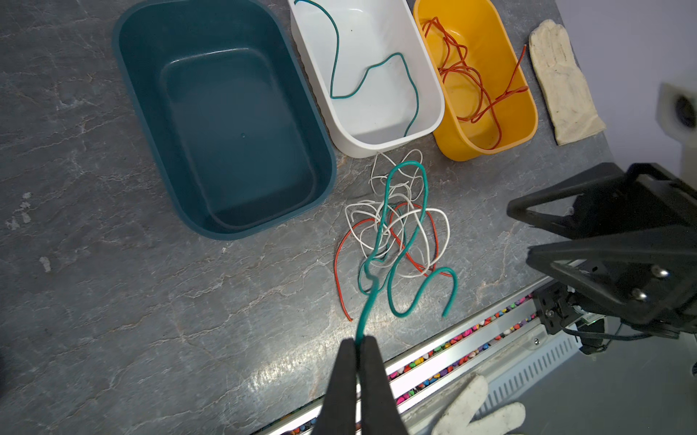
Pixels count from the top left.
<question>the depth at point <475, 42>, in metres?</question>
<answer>0.429 metres.</answer>
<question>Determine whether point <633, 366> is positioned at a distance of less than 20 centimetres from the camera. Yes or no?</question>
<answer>No.</answer>
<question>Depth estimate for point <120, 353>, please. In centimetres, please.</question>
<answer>25.1 centimetres.</answer>
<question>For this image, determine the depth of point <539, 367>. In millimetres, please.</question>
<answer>396 millimetres.</answer>
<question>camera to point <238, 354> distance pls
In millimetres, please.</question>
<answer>280 millimetres.</answer>
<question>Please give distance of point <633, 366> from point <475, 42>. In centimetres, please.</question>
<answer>62.6 centimetres.</answer>
